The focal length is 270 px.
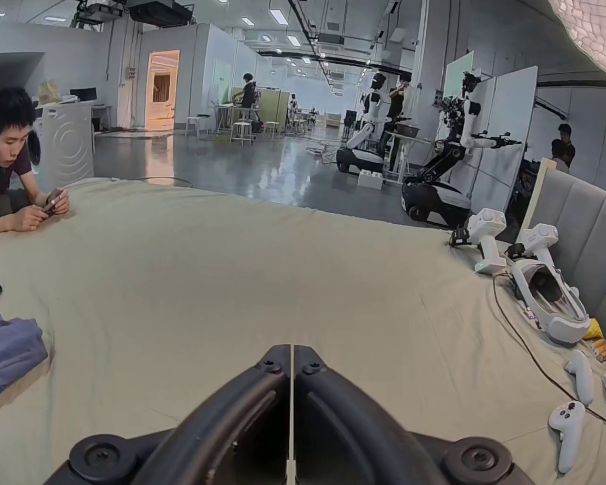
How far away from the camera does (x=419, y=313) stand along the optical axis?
1.636ft

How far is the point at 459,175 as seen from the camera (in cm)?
334.6

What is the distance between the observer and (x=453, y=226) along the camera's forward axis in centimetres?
236.0

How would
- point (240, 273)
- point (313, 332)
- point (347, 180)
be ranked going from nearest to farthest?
1. point (313, 332)
2. point (240, 273)
3. point (347, 180)

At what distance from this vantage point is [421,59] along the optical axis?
4346 millimetres

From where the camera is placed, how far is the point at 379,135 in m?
3.75

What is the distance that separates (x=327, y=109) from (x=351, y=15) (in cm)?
278.7

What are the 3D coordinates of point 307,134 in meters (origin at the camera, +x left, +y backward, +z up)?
(-0.103, -5.924, 2.493)

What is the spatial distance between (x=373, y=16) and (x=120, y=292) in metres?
7.79

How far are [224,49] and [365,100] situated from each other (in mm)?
4626

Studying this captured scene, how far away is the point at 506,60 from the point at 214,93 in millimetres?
7213

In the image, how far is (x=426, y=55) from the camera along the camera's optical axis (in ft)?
14.00

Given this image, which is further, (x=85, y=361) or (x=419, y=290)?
(x=419, y=290)

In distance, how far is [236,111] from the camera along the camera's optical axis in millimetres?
5804

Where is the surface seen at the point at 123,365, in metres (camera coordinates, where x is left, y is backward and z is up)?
(0.243, -0.293, -0.172)

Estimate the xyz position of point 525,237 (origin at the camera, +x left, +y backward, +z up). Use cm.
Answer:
(-77.6, -73.8, 0.6)

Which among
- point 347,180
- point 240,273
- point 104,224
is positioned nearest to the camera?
point 240,273

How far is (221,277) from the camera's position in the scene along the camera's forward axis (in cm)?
51.9

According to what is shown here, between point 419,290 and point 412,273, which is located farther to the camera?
point 412,273

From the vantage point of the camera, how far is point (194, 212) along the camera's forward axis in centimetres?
77.4

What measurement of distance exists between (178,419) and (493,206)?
3.04 metres

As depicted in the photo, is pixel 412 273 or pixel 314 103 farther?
pixel 314 103

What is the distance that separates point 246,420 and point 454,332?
1.675ft
